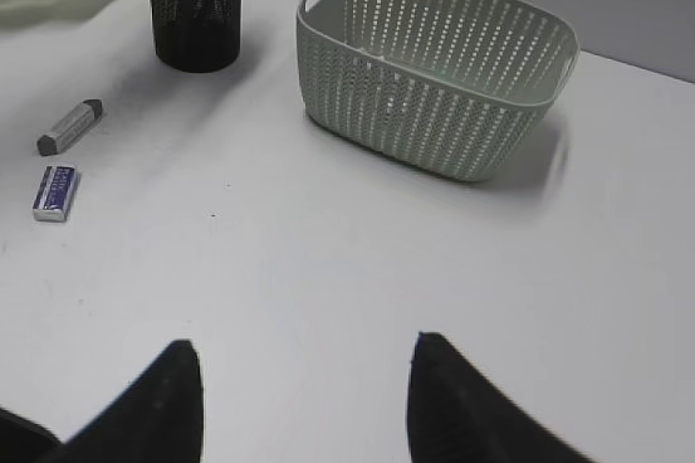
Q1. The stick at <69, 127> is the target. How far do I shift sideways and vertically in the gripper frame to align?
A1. 17.5cm left; 3.3cm down.

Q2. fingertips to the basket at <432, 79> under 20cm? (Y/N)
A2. N.

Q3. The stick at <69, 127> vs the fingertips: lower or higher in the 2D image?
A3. Higher.

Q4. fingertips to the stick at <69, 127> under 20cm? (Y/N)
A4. N.

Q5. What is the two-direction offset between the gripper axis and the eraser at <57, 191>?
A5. 17.1cm left; 6.5cm down.

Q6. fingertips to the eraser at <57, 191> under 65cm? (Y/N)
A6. Y.

